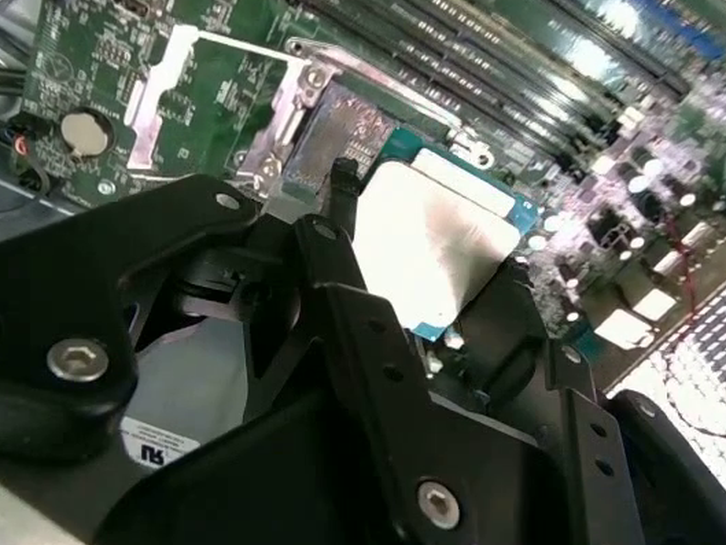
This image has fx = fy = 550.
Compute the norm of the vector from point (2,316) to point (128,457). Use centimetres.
2.2 centimetres
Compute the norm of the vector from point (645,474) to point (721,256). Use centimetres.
18.7 centimetres
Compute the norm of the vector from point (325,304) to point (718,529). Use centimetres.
7.2 centimetres
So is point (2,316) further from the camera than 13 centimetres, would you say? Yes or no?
No
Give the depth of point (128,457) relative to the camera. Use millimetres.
65 millimetres
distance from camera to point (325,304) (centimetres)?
8.7 centimetres
